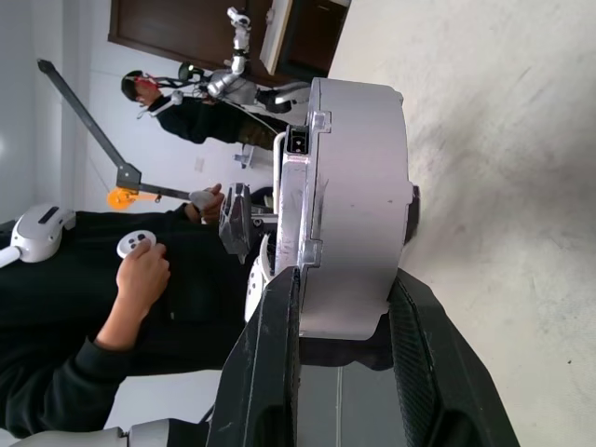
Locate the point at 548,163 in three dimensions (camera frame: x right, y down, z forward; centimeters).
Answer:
(13.4, -3.1, 19.2)

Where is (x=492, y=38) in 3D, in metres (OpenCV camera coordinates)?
(0.134, -0.124, 0.246)

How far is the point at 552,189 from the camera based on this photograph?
0.188m

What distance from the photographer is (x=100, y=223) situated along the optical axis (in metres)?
0.824

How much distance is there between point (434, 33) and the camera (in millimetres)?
325

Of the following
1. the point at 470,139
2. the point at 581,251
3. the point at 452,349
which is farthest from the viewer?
the point at 470,139

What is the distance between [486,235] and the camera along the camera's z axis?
0.228 metres

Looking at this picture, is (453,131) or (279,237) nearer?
(279,237)

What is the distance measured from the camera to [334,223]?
0.087m

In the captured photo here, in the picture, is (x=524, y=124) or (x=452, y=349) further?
(x=524, y=124)

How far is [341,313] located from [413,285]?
0.021 metres

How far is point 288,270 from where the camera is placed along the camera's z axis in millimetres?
95

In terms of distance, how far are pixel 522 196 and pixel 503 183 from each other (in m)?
0.018

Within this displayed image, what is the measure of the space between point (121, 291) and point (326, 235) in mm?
642

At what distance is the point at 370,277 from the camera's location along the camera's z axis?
91mm

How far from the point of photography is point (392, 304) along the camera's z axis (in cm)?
9.4

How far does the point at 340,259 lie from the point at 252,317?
26 mm

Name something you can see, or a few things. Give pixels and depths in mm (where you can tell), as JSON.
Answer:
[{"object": "white controller", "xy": [135, 245], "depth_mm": 685}, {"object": "person", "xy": [102, 279]}]
